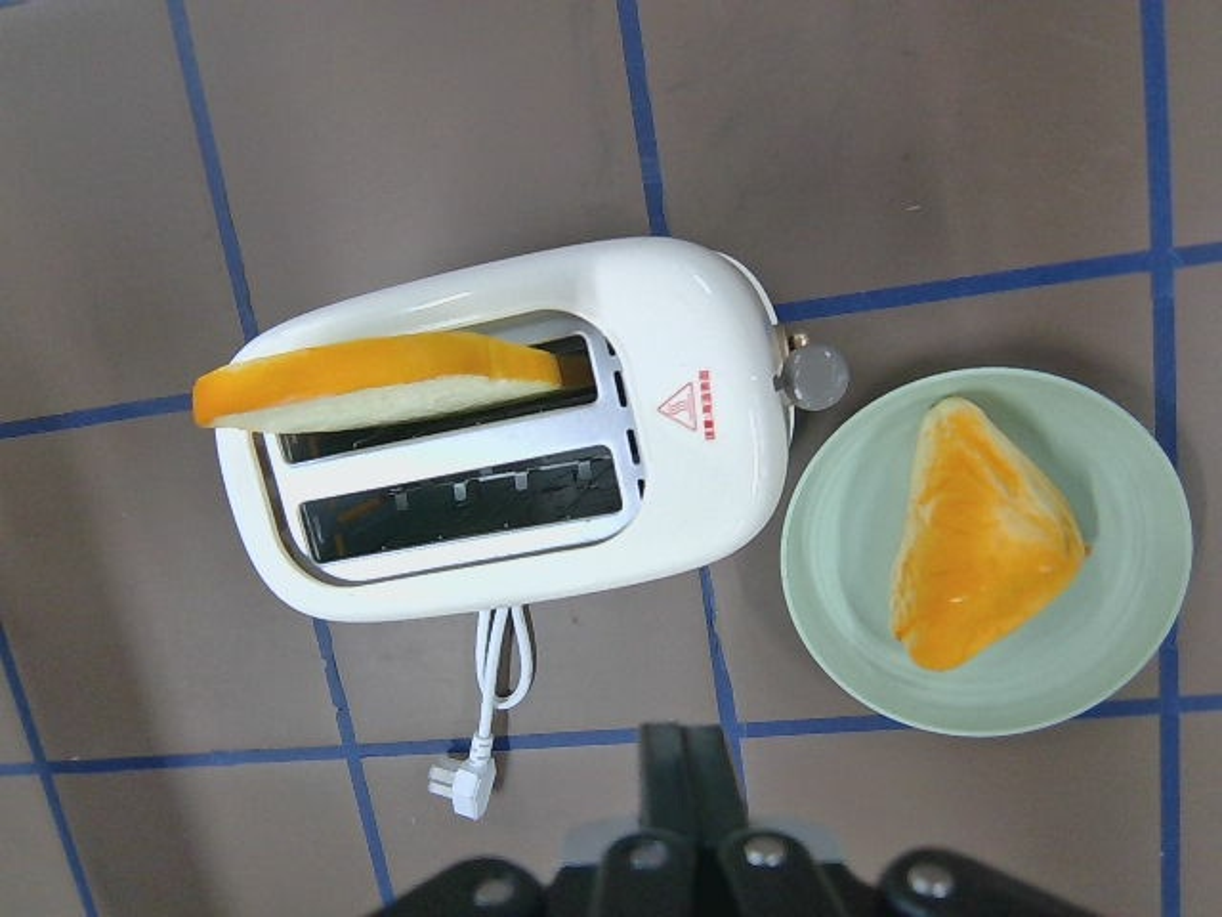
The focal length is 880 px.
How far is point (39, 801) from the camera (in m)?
0.628
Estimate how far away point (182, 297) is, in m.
0.516
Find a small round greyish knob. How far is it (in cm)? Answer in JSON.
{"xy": [812, 381], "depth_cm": 32.8}
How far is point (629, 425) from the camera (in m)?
0.324
